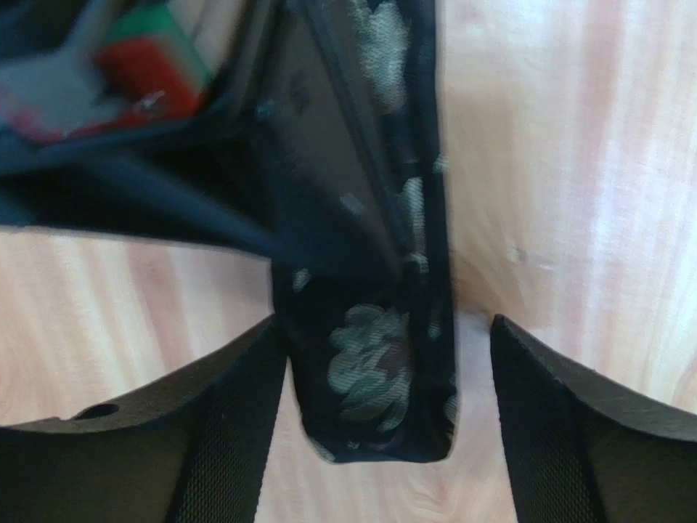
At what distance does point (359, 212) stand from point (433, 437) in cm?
7.9

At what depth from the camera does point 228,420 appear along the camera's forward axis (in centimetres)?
9.6

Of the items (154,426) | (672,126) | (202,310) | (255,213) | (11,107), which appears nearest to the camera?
(11,107)

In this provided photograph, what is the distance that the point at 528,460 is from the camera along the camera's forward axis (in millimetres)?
102

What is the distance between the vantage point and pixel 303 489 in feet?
0.63

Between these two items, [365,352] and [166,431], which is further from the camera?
[365,352]

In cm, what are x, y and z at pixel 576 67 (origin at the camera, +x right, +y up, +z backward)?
(5.9, 5.0, -11.7)

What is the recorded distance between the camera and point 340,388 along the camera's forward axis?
13.4 cm

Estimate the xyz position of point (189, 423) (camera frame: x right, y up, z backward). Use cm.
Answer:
(-2.6, -2.6, -7.8)

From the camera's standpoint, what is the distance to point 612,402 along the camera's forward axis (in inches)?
3.09

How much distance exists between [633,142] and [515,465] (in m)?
0.09

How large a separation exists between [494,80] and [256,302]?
0.10 m

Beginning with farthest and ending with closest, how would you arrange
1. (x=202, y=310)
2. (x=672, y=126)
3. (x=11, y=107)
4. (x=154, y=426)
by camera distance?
(x=202, y=310) → (x=672, y=126) → (x=154, y=426) → (x=11, y=107)

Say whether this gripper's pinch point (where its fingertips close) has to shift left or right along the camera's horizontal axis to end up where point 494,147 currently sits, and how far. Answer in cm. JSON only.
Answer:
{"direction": "right", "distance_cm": 2.8}

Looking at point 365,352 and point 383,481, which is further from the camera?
point 383,481

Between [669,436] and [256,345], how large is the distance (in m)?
0.09

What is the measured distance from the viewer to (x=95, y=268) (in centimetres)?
17.0

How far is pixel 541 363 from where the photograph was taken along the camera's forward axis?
3.92 inches

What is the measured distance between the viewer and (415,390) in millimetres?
134

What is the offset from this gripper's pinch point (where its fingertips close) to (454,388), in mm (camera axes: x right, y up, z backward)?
(20, -19, 6)

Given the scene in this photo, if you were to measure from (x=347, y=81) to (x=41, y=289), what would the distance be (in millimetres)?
149

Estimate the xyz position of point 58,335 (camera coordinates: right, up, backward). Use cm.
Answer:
(-10.8, -2.8, -18.5)

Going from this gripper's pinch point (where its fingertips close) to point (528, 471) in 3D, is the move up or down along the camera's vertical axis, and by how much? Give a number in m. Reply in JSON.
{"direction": "down", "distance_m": 0.027}

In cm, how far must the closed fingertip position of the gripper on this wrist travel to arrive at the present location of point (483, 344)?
3.3

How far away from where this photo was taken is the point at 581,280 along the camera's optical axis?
13.7 cm

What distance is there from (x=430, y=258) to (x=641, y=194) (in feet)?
0.20

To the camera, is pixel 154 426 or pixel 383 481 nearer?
pixel 154 426
